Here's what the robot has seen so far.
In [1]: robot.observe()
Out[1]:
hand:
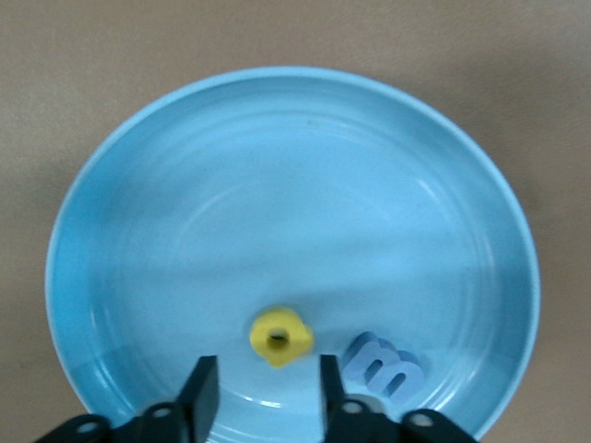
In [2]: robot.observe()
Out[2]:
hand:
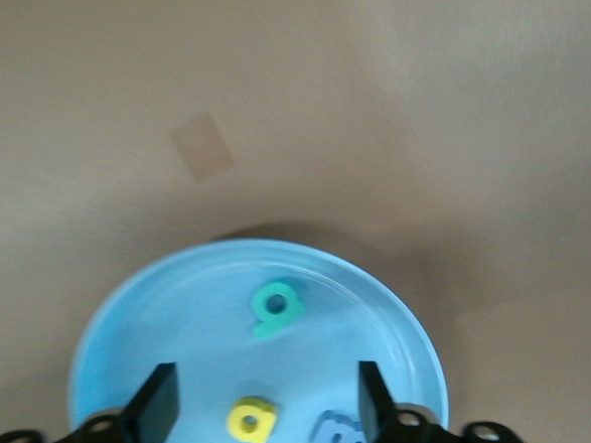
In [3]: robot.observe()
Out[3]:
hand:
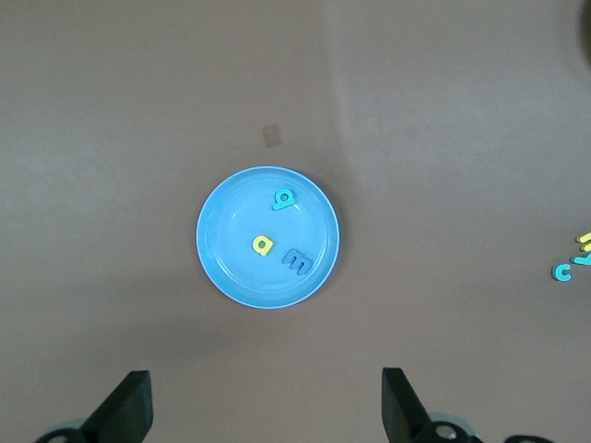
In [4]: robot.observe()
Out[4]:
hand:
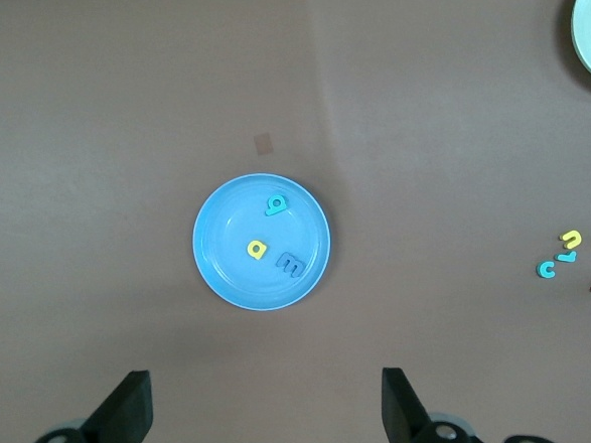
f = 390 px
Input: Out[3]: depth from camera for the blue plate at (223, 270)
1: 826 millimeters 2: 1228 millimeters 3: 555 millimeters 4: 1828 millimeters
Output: 3
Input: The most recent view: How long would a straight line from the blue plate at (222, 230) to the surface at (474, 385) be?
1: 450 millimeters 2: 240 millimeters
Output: 1
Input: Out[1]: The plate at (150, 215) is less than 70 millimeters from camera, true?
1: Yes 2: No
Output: 2
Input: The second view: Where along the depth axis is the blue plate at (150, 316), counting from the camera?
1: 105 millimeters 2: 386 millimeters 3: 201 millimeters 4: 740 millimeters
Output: 3
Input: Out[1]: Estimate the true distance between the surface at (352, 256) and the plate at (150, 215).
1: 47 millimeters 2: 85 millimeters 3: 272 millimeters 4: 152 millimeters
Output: 2
